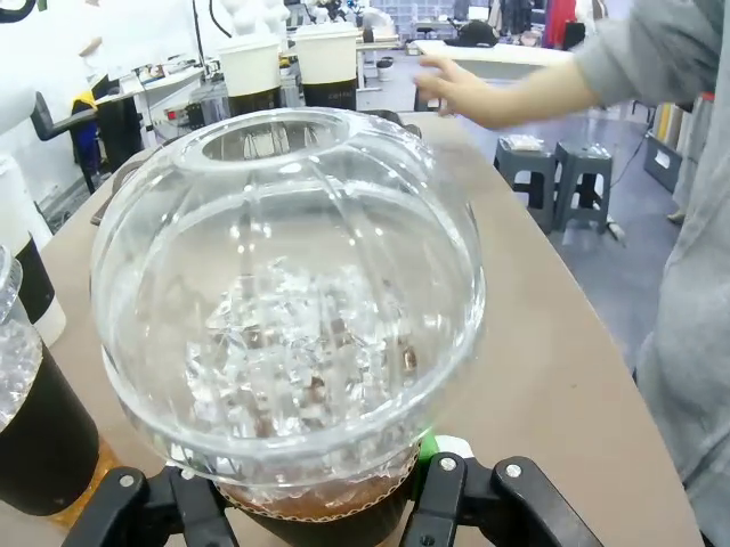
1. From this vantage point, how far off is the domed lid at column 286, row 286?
7.8 centimetres
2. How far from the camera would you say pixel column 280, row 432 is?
7.1 centimetres
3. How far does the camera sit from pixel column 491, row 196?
42.5 centimetres
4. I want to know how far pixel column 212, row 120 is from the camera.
210.6 centimetres
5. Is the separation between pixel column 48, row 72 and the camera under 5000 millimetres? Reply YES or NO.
YES
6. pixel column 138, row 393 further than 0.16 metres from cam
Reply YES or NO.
NO
